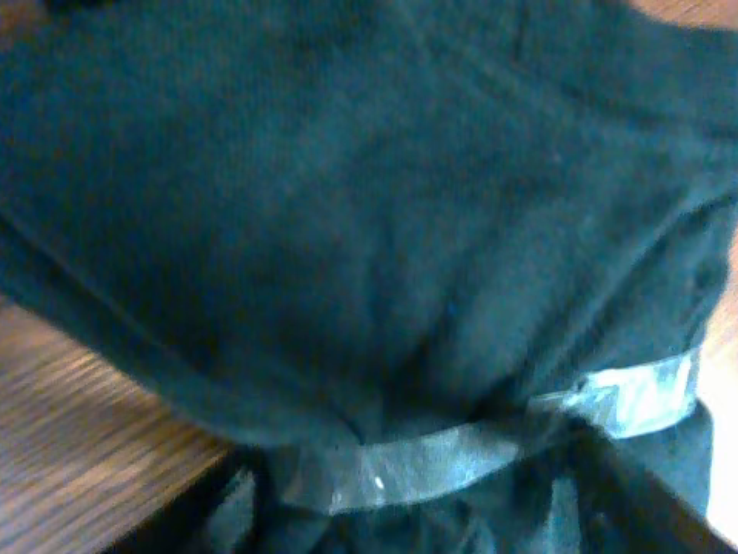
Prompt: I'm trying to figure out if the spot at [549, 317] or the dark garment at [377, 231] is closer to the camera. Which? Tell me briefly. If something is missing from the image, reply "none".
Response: Closer: the dark garment at [377, 231]

